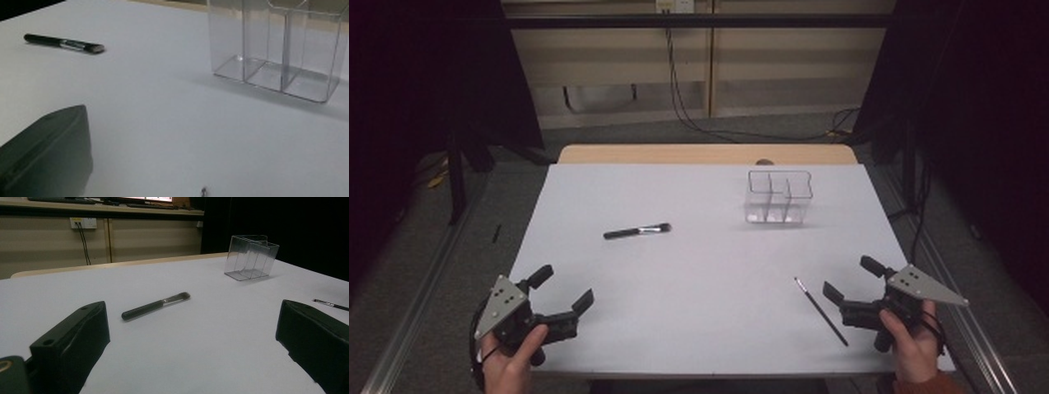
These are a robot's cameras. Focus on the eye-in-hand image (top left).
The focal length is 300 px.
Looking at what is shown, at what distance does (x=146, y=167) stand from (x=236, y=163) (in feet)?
0.223

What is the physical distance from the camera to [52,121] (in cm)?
8.2

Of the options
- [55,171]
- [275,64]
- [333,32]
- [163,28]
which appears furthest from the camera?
[163,28]

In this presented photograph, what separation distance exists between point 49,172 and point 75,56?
1.220 ft

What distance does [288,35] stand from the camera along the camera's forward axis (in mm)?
251

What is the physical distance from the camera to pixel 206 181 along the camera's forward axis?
21.2cm

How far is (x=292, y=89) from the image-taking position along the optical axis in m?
0.278

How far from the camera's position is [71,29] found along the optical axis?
0.515m

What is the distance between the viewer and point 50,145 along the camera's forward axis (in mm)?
74

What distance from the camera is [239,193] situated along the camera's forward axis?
0.652ft

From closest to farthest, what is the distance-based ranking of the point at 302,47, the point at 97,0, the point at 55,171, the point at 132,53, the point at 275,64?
the point at 55,171, the point at 302,47, the point at 275,64, the point at 132,53, the point at 97,0

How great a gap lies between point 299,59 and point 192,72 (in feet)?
0.415

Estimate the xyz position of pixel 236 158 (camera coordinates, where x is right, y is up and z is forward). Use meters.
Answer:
(0.048, -0.046, 0.225)

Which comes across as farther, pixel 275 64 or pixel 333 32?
pixel 275 64

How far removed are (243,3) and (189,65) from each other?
11.7 cm

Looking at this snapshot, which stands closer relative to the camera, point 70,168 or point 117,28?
point 70,168

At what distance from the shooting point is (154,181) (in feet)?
0.719

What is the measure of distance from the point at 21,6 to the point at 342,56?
1156mm

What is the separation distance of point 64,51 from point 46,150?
0.394 m

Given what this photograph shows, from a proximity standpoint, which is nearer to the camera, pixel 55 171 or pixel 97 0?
pixel 55 171

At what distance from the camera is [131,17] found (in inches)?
21.32

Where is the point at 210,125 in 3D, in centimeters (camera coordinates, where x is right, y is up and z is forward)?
(3.2, -2.4, 26.3)

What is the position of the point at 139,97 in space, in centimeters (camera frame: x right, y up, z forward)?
(-3.4, 0.1, 31.6)
